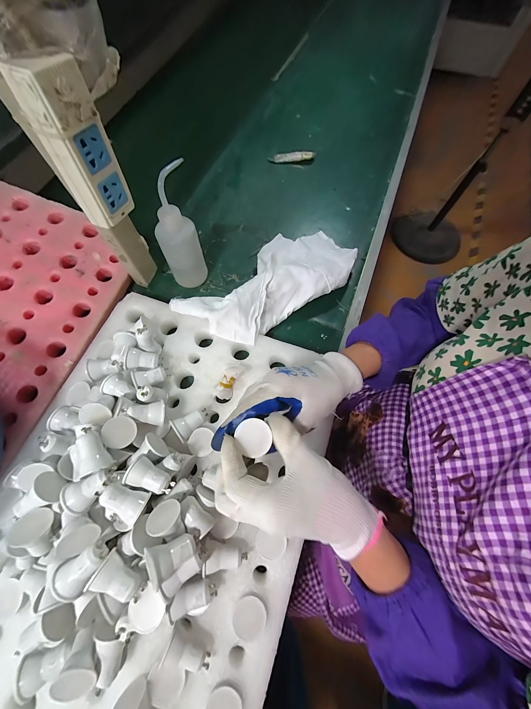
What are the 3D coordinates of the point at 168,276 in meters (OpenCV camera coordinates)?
(-0.183, -0.146, 0.473)

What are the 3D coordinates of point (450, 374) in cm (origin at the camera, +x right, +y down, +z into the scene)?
(17.4, 1.9, 23.7)

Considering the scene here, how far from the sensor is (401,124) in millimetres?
718

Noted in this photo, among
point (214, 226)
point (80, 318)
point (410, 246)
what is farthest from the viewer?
point (410, 246)

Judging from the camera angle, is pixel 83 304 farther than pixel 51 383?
Yes

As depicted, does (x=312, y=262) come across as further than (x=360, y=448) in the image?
Yes

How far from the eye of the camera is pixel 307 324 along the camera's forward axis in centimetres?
44.3

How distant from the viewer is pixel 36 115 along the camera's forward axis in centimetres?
21.6

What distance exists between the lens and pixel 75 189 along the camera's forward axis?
0.886ft

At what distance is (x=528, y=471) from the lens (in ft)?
0.551

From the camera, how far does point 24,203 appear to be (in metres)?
0.437

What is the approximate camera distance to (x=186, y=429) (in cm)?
32.1

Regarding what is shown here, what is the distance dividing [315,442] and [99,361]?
0.319 meters

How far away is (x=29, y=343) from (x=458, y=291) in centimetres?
58.4

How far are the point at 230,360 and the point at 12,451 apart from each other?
1.000 feet

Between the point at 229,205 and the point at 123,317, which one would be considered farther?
the point at 229,205

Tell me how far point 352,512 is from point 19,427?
1.402 feet

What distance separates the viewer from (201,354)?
382 millimetres

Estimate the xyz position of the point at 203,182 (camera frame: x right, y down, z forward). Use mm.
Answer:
(-141, -395, 576)

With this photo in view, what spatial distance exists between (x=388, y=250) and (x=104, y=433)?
5.006ft

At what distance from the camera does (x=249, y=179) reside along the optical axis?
56.7 centimetres

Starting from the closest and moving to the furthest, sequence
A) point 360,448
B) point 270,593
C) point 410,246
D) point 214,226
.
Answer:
1. point 270,593
2. point 360,448
3. point 214,226
4. point 410,246

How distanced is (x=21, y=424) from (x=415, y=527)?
1.629 feet
